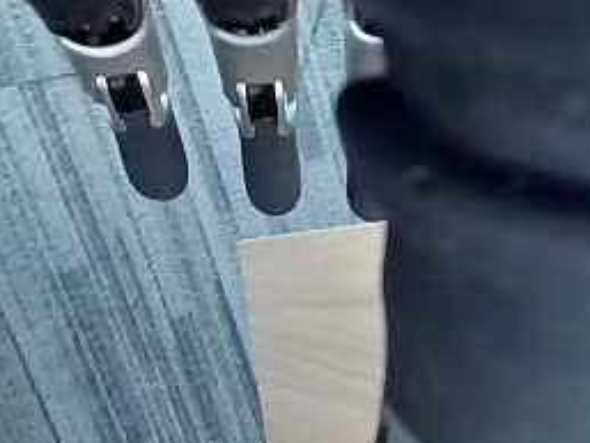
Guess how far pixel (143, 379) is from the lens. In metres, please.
0.632
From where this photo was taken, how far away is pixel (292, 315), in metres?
0.568
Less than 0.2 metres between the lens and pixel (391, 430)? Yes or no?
yes
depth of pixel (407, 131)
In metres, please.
0.055
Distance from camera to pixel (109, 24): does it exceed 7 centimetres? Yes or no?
yes
